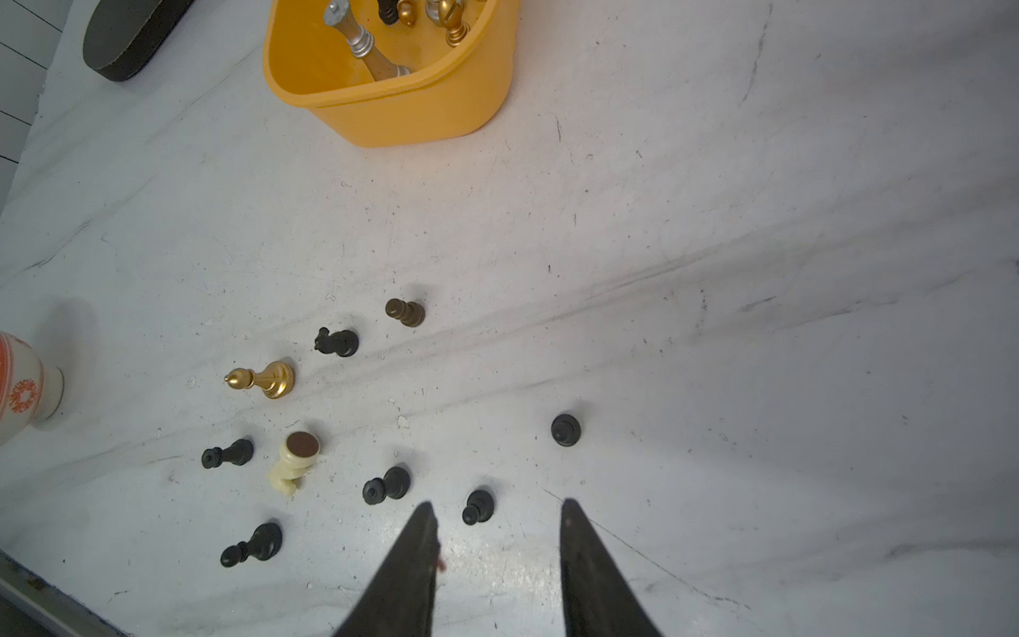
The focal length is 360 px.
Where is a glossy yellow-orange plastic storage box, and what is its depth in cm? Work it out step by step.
Position in the image: (440, 102)
Edges: (265, 73), (511, 73)
Span in the image = 511 - 265 = 246 px
True span: about 15.7 cm
Depth = focal length * true span / span in the image = 360 * 15.7 / 246 = 23.0 cm
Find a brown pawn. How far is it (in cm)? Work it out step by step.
Position in the image: (408, 312)
Edges: (385, 309), (424, 316)
Span in the image = sqrt((424 - 385)^2 + (316 - 309)^2) = 40 px
True span: about 2.6 cm
Depth = focal length * true span / span in the image = 360 * 2.6 / 40 = 23.4 cm
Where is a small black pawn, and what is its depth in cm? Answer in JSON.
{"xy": [259, 547], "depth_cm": 22.9}
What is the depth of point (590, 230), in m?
0.212
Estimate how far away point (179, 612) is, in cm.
25.6
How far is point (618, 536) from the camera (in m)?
0.180
